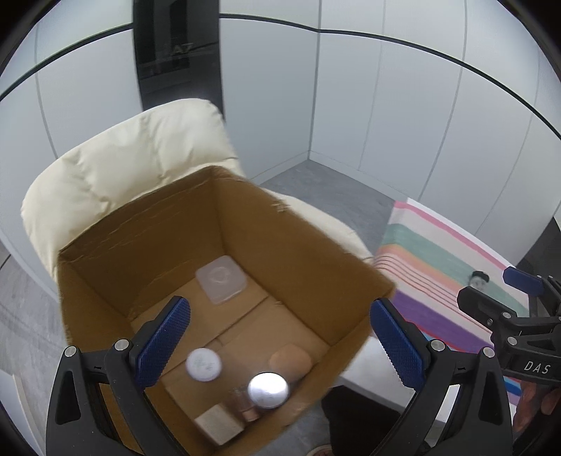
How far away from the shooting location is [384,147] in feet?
3.770

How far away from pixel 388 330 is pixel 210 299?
330 millimetres

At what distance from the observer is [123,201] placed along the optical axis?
0.361 meters

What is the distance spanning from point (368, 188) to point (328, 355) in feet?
4.410

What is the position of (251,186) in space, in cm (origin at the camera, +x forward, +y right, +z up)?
(26.0, -3.4, 6.1)

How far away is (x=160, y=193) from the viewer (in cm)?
26.3

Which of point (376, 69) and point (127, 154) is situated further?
point (376, 69)

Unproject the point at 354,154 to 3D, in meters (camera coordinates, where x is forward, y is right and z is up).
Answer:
(1.336, 0.517, 0.559)

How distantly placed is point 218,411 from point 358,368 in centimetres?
21.0

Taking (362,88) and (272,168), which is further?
(272,168)

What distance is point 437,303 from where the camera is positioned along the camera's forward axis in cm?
33.0

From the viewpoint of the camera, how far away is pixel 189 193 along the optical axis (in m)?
0.301

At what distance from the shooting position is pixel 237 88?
829 mm

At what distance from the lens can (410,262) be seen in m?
0.399

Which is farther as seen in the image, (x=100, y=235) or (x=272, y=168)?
(x=272, y=168)

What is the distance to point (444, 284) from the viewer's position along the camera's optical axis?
14.08 inches

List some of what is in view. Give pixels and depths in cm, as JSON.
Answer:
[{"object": "cardboard box", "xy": [105, 260], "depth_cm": 24.0}]
